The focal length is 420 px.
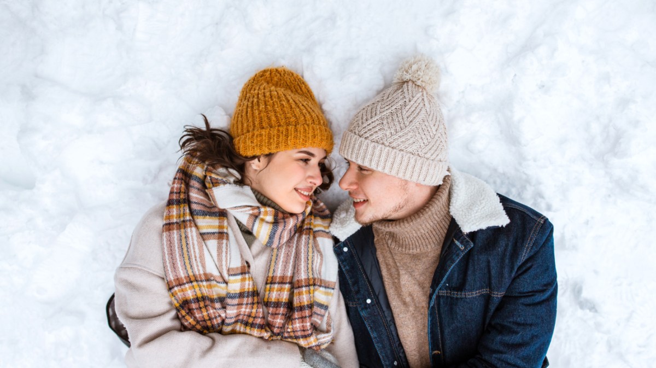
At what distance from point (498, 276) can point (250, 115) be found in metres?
1.56

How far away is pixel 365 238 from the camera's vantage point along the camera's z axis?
8.38ft

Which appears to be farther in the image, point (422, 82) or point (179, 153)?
point (179, 153)

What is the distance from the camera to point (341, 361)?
253 centimetres

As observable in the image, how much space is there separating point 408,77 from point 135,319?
1860 millimetres

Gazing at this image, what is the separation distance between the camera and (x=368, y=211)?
7.48ft

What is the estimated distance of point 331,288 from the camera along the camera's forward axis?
244cm

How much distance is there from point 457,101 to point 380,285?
1169mm

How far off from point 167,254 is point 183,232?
138 millimetres

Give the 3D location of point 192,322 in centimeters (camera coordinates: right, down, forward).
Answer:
(-72, 73, 223)

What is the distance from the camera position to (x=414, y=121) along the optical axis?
6.85 feet

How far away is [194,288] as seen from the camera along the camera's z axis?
2203mm

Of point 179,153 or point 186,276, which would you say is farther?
point 179,153

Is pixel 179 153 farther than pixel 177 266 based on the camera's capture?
Yes

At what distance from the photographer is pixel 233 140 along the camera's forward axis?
2.33 m

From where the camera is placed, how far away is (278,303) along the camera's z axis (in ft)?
7.66

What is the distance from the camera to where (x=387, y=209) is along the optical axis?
2.27 metres

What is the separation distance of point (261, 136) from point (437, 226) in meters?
1.08

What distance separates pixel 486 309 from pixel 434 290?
0.31 m

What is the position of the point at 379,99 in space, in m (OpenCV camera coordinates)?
(0.27, -0.44, 2.20)

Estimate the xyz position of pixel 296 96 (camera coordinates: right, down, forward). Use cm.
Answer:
(-17, -47, 228)
